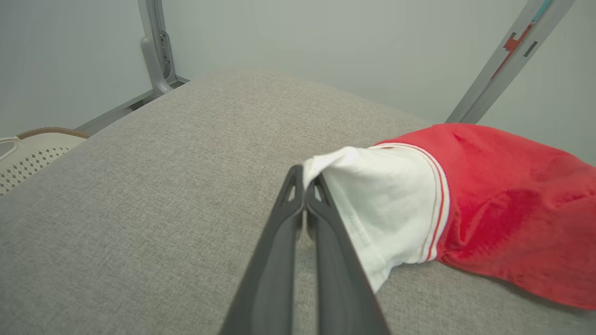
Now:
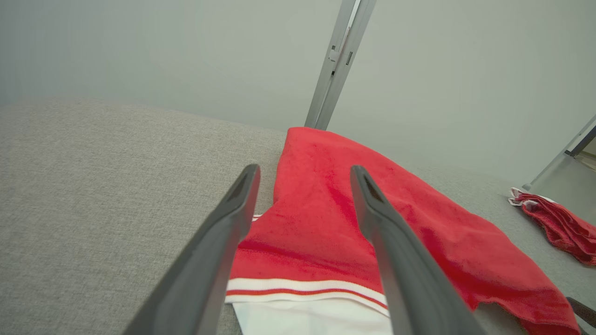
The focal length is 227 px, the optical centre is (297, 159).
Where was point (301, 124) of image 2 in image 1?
[443, 118]
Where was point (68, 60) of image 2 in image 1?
[238, 34]
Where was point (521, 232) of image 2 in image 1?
out of view
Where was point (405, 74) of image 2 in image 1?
out of view
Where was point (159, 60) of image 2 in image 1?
[315, 38]
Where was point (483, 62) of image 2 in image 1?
out of view
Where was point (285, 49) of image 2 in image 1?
[451, 32]
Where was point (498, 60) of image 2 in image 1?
out of view
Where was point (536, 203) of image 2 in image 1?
out of view
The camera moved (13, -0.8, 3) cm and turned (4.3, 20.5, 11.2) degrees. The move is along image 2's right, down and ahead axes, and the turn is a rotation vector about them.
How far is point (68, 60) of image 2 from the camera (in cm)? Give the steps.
In image 1: (238, 34)
Lens distortion: too large to triangulate
Depth by eye ≈ 58.1 cm
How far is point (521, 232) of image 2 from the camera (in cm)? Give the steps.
In image 1: out of view, so can't triangulate
Depth by eye ≈ 34.6 cm
